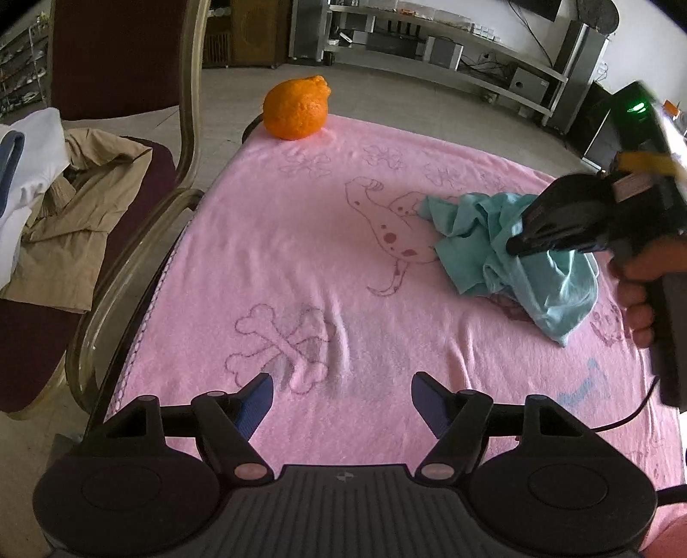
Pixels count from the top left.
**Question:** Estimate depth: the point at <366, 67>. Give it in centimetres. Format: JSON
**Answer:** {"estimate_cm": 185.9}

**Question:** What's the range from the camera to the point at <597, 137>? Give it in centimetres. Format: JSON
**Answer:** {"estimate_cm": 147.7}

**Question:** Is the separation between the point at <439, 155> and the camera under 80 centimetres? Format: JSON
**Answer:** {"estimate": true}

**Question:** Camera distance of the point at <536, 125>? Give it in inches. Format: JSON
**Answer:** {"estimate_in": 71.5}

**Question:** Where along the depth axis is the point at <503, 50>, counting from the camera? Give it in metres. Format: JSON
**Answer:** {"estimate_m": 1.391}

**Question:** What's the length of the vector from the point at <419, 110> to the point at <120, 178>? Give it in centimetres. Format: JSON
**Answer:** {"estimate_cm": 169.2}

